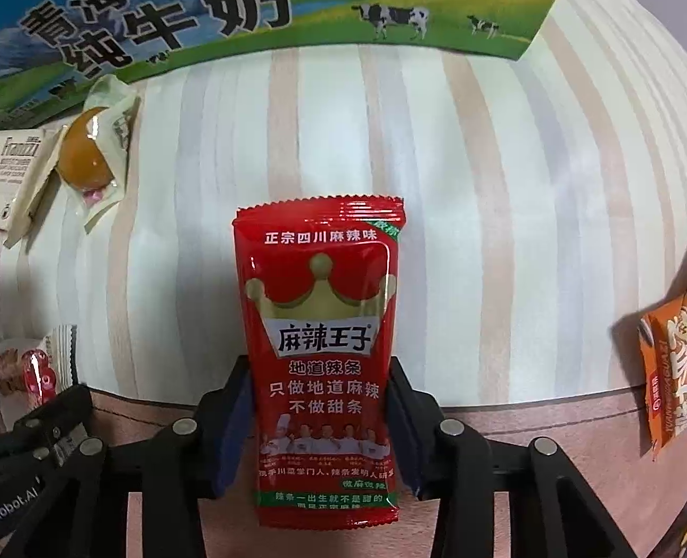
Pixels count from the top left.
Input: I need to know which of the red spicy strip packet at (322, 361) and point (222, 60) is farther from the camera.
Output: point (222, 60)
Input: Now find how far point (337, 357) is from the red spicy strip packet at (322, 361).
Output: roughly 0.2 inches
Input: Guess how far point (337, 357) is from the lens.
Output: roughly 4.1 inches
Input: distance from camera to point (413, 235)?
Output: roughly 5.3 inches
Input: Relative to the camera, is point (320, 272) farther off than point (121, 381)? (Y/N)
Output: N
